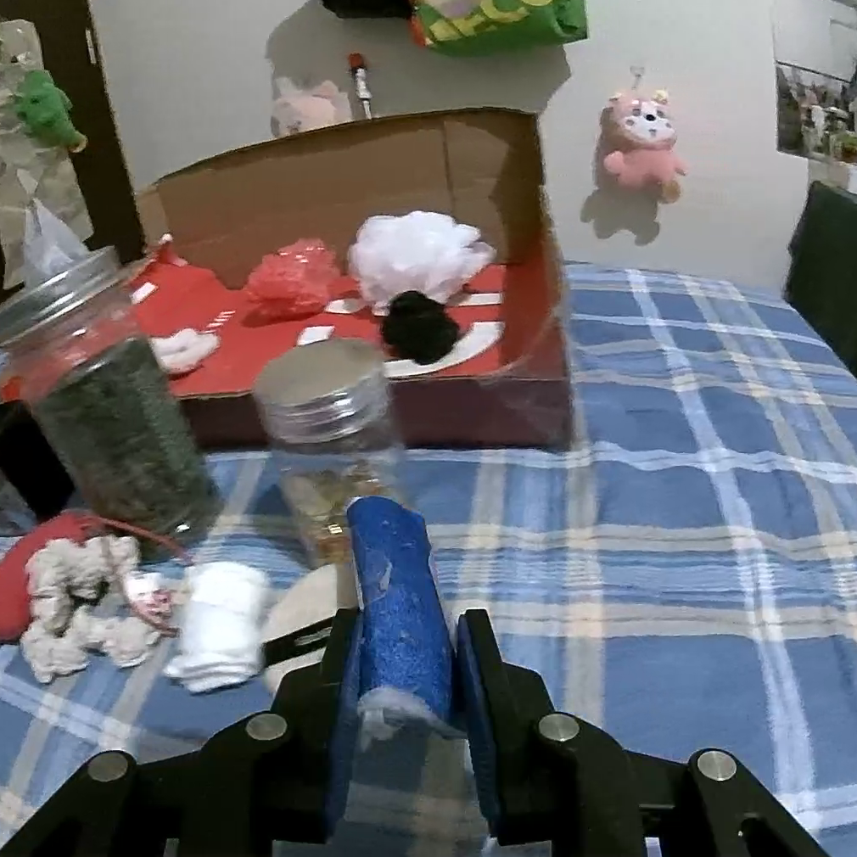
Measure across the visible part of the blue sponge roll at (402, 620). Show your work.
Physical size ~ 1.9 cm
Endpoints: (360, 621), (445, 619)
Apparent size = sqrt((445 - 360)**2 + (621 - 619)**2) = 85 px
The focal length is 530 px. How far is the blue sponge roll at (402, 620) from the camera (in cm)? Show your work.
Depth = focal length * physical size / apparent size = 530 * 1.9 / 85 = 11.8 cm
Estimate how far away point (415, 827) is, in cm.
11.9
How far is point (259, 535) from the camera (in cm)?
21.3
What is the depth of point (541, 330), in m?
0.181
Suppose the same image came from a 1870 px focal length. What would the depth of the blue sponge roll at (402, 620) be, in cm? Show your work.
Depth = focal length * physical size / apparent size = 1870 * 1.9 / 85 = 41.8 cm
